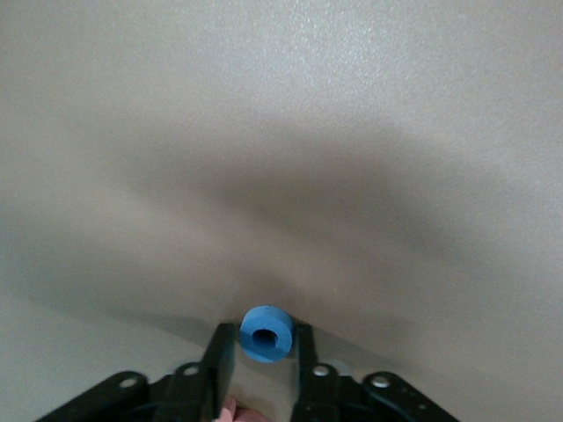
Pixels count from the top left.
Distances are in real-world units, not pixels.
distance from point (254,85) to point (32,257) is roughly thirteen centimetres
The distance between the lens and point (158,201) is fourteen centimetres.
In the comparison between point (32,257) and point (361,141), the closer to the camera is point (361,141).
